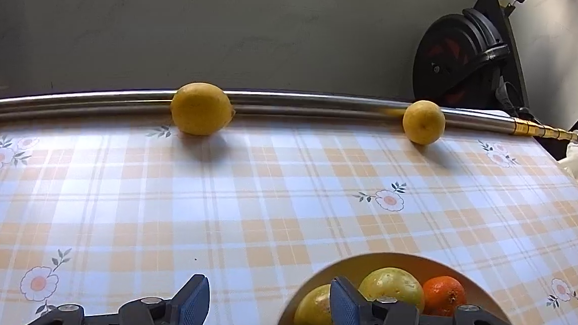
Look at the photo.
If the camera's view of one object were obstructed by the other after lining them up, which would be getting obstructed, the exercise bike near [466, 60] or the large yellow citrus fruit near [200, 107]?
The exercise bike
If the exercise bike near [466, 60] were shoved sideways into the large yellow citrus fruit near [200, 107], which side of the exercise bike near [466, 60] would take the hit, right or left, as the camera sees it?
Left
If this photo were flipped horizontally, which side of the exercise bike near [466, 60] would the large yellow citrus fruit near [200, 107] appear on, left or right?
Right
